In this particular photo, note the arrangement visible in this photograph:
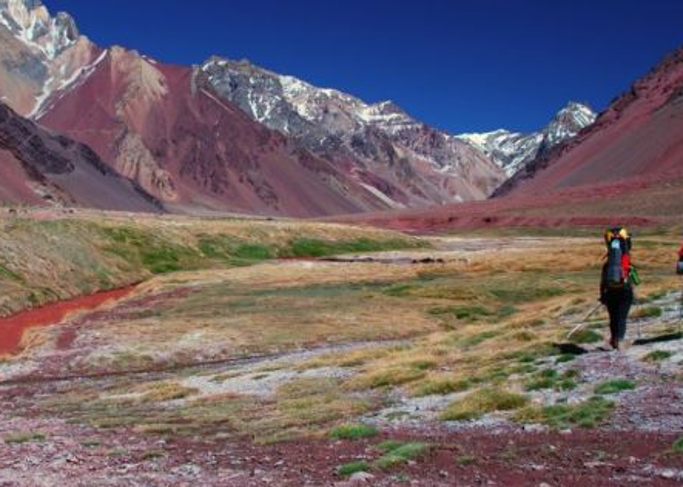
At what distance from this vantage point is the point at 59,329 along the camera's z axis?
36.6 meters

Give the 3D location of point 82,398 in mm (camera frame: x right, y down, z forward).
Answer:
(-7461, 4462, 22185)

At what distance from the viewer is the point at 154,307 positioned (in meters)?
43.2

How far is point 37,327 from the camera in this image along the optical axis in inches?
1485

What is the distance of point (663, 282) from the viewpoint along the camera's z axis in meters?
36.9

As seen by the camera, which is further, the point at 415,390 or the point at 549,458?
the point at 415,390

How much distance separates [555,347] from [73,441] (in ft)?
40.3

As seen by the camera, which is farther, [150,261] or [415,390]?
[150,261]

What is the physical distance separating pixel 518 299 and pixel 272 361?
19.7 meters

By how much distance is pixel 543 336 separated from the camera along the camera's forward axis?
23.7 m

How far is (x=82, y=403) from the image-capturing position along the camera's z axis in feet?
70.2

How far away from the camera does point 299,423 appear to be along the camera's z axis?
1677cm

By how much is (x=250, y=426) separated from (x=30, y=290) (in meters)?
34.8

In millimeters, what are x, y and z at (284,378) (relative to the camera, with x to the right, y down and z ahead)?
(-1679, 3930, 22792)

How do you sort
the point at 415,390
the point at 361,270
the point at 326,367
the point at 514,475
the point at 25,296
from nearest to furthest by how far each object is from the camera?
the point at 514,475 → the point at 415,390 → the point at 326,367 → the point at 25,296 → the point at 361,270

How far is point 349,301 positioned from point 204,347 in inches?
544

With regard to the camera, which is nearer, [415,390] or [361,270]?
[415,390]

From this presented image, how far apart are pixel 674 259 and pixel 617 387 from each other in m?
46.0

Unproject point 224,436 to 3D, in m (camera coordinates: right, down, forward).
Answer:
(-2.44, 4.00, 16.16)

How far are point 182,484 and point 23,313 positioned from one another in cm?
3415

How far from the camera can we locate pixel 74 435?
666 inches

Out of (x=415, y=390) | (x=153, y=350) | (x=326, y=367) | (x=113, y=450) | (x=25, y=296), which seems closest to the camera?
(x=113, y=450)

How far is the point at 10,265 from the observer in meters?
49.9
